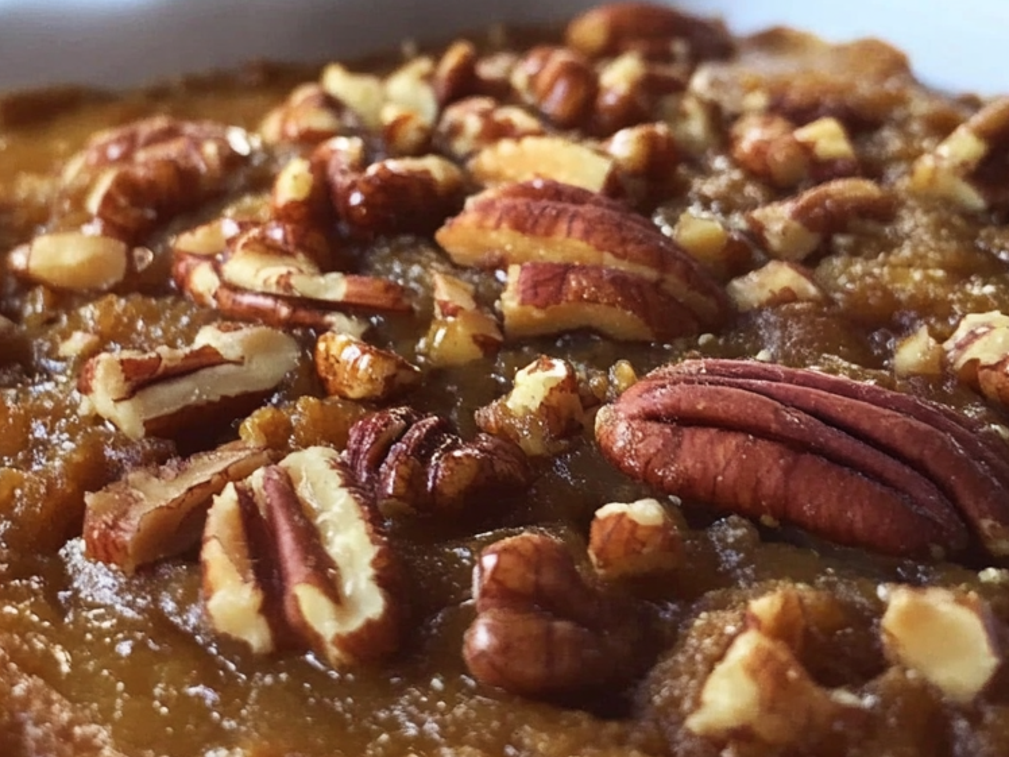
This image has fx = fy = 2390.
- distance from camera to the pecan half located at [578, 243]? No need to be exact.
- About 23 cm from the camera.
